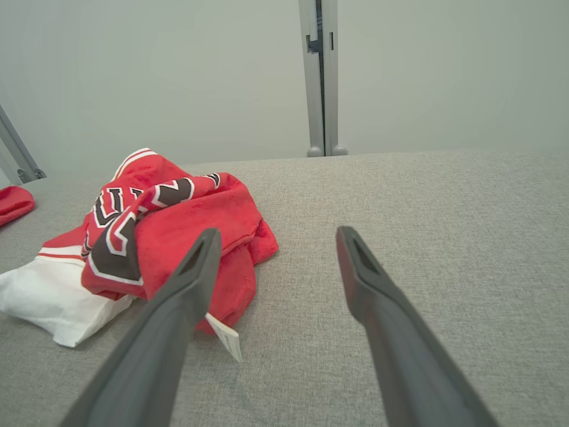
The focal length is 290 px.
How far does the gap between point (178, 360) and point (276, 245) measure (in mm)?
195

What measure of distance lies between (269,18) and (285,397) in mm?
721

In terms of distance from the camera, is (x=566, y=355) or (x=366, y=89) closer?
(x=566, y=355)

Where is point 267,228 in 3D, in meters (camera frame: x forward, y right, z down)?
(0.271, -0.016, 0.014)

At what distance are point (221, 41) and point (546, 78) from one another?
731 millimetres

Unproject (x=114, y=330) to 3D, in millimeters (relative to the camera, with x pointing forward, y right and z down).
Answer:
(221, -135, 92)

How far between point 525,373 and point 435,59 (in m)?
0.671

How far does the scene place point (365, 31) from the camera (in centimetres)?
63.4

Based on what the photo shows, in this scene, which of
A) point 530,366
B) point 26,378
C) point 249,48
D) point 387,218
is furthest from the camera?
point 249,48

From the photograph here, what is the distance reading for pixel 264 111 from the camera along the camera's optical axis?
2.502 feet

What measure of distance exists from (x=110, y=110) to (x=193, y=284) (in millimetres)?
928

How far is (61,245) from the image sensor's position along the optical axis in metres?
0.295

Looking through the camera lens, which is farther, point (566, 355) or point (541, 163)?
point (541, 163)

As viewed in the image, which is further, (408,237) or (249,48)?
(249,48)

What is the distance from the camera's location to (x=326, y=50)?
0.667 meters

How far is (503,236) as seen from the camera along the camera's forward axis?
0.848 ft

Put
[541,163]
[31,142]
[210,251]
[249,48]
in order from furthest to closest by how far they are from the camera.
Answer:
[31,142], [249,48], [541,163], [210,251]

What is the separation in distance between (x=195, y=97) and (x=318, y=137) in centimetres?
34.6

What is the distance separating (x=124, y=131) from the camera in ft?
2.758

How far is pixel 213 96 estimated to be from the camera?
75.5 cm

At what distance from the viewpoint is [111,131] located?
2.782ft

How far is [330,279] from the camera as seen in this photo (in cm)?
23.7

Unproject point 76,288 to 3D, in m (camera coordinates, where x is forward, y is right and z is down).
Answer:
(0.234, -0.176, 0.064)
